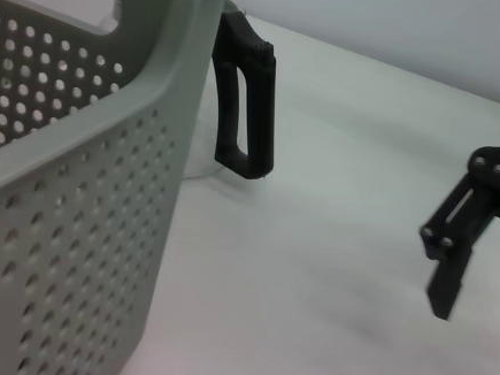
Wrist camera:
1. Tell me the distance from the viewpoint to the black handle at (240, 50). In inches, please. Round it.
17 inches
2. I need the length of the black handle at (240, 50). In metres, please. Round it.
0.11 metres
